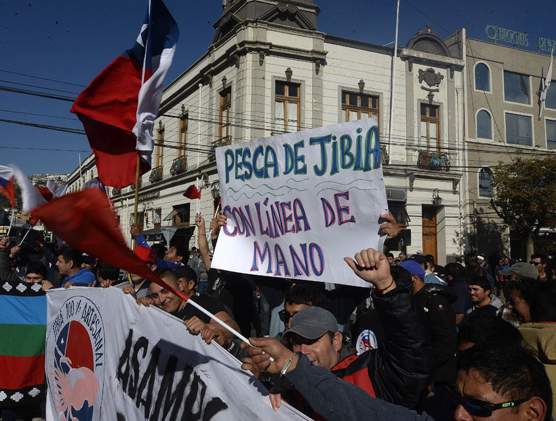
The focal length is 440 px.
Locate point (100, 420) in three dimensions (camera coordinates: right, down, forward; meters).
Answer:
(-1.18, 1.39, 2.95)

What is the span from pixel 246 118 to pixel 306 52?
3.59 meters

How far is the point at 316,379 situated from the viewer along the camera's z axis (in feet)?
5.33

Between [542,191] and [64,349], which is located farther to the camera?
[542,191]

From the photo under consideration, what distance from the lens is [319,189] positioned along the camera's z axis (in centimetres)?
341

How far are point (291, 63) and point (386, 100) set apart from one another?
4.50 meters

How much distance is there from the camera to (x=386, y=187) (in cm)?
1800

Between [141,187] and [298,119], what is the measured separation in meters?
14.7

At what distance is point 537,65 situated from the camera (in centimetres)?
2208

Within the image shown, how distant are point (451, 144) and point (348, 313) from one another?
18.0 meters

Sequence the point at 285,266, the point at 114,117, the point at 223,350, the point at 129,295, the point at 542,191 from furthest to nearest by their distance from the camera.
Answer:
1. the point at 542,191
2. the point at 114,117
3. the point at 285,266
4. the point at 129,295
5. the point at 223,350

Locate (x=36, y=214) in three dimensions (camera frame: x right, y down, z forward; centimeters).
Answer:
(-74, 1, 136)

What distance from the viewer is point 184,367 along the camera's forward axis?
7.95 feet

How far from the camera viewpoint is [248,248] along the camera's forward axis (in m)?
3.91

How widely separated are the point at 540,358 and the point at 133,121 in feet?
14.4

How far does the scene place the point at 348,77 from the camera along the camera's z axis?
1831 centimetres

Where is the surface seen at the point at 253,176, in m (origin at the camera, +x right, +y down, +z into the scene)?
(-0.22, -0.30, 3.95)

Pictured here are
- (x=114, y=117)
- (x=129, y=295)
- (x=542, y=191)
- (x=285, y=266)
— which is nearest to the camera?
(x=129, y=295)

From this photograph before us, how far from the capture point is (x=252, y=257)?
3846 mm

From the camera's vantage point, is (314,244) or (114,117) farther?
(114,117)

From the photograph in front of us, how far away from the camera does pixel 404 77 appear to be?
63.1ft

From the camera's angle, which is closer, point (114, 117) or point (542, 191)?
point (114, 117)

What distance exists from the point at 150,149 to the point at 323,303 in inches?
103
